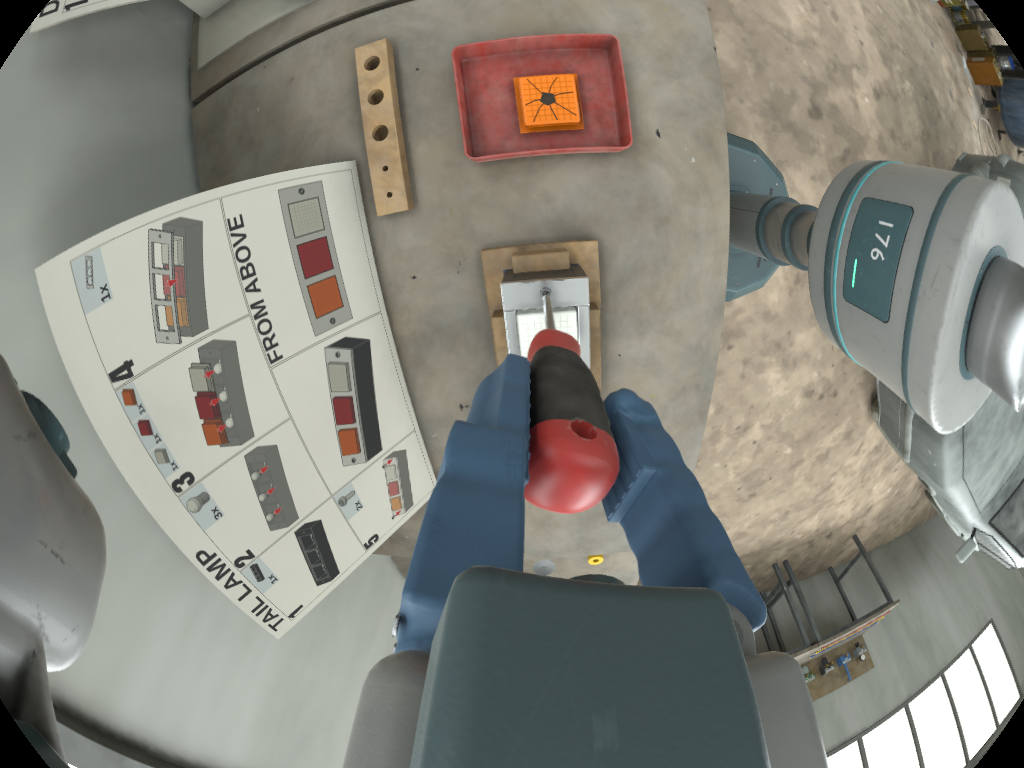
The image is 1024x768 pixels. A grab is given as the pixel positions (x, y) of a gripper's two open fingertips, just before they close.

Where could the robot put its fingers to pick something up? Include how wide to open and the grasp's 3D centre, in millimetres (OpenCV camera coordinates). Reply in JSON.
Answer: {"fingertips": [[359, 132], [411, 117]], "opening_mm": 54, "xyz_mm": [-119, -243, 264]}

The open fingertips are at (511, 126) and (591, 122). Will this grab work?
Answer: Yes

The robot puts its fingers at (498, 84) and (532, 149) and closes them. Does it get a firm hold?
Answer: No

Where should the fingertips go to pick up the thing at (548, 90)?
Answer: [[503, 107], [593, 100]]

